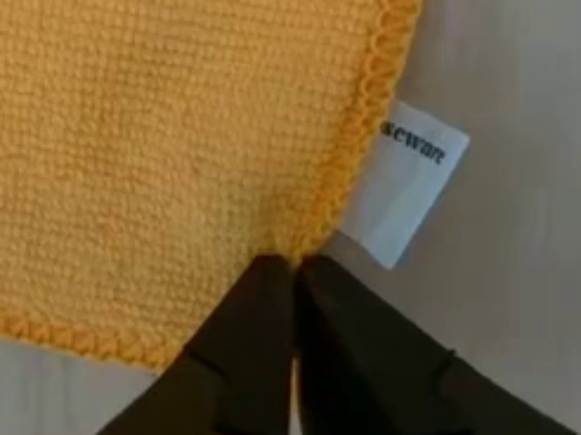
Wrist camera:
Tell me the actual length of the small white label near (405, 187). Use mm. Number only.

21

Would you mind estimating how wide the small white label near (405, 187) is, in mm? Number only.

10

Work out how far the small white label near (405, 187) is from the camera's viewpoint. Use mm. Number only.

105

